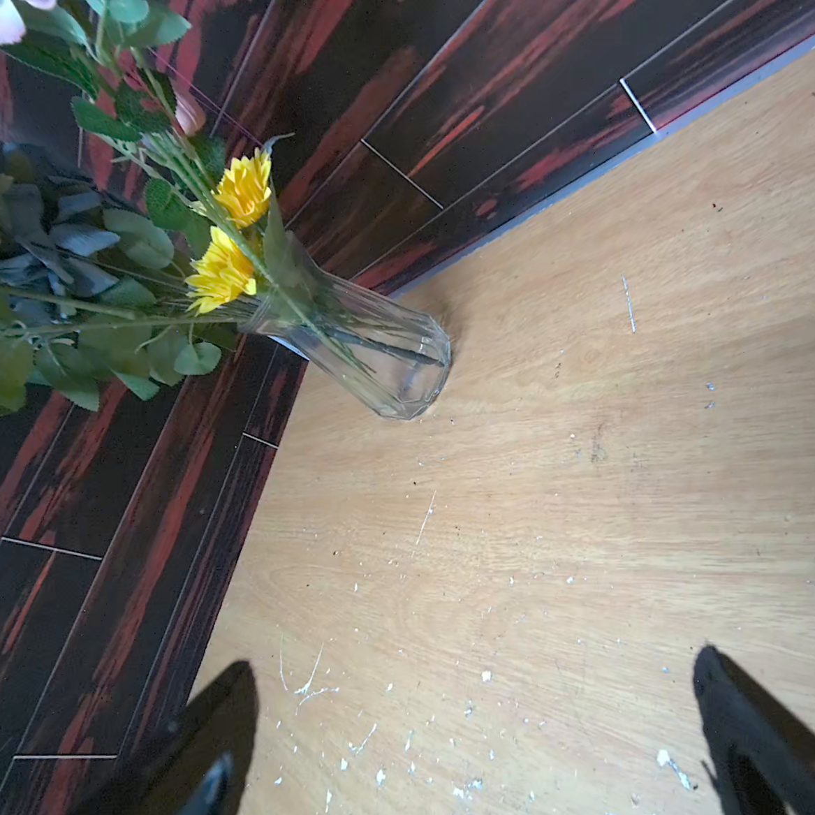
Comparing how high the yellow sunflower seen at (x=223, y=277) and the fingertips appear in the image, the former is higher.
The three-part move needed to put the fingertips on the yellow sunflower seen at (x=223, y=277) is 19.3 cm to the left, 1.4 cm up and 30.7 cm forward.
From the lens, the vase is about 43.3 cm away.
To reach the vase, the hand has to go left.
